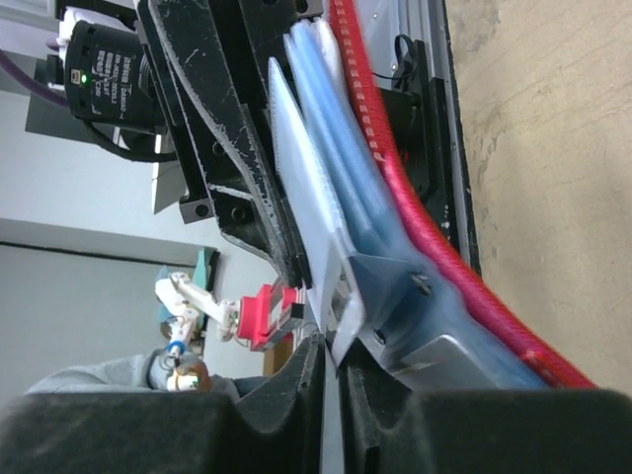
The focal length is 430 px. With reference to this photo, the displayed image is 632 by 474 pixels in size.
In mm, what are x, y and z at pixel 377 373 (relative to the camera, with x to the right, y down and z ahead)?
(14, 30, 93)

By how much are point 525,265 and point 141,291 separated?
3.03m

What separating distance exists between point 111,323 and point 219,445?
3162 mm

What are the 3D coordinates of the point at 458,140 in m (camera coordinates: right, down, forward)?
(0.130, -0.087, 0.383)

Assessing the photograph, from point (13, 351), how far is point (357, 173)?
10.734 feet

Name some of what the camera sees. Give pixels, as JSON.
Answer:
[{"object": "thin pale grey-white credit card", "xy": [307, 197]}]

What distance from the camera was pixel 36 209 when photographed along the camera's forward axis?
274.1cm

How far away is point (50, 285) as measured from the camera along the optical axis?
2.87 metres

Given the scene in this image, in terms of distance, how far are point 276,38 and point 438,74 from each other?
32.8cm

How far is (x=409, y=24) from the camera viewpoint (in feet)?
1.73

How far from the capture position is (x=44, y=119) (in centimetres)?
114.9

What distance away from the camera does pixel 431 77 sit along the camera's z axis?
1.485ft

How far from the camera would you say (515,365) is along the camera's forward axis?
72mm

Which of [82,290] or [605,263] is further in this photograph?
[82,290]

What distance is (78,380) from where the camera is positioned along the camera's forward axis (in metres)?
1.22

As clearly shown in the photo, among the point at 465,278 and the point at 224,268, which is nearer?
the point at 465,278

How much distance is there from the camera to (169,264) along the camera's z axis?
3082 mm

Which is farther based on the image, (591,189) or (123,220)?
(123,220)
